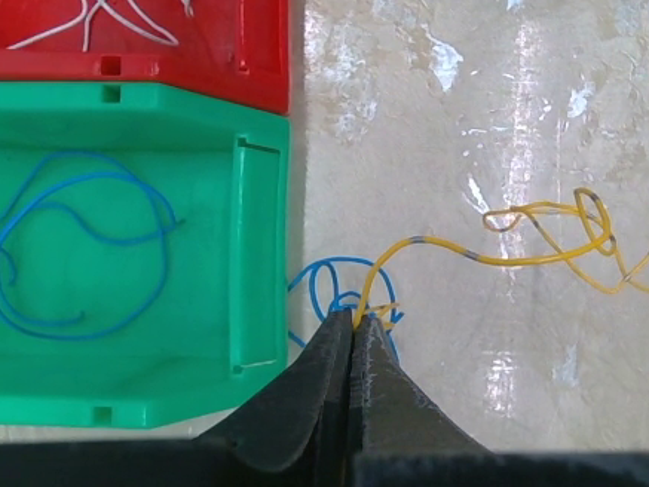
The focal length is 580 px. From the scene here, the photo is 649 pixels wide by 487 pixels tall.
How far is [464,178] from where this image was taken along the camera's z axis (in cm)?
27.8

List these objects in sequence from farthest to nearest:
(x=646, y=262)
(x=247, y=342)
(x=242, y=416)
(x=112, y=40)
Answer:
(x=112, y=40) > (x=646, y=262) > (x=247, y=342) > (x=242, y=416)

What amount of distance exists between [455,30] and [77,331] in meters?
0.234

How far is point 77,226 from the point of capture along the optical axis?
0.291 metres

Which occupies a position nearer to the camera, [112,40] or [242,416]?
[242,416]

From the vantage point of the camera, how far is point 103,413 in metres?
0.208

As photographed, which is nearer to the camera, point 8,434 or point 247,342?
point 247,342

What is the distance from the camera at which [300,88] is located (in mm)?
285

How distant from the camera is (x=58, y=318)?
0.290 m

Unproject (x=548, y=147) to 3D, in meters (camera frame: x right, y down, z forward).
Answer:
(0.110, -0.047, 0.274)

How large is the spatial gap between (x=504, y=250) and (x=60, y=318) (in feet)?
0.708

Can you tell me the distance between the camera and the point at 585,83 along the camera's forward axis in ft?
0.897

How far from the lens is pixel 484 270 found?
0.276 meters

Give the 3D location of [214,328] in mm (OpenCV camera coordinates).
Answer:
(-52, 41, 284)

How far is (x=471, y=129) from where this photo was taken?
0.278m

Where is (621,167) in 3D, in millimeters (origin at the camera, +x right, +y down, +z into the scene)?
(147, -38, 271)

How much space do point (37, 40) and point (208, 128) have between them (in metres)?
0.124

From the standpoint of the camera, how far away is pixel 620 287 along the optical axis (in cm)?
27.0

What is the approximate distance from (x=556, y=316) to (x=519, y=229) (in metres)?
0.046

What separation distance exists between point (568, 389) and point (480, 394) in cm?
4.3

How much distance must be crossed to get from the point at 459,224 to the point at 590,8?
128 mm

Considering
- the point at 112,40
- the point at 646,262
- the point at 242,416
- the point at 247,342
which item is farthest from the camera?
the point at 112,40
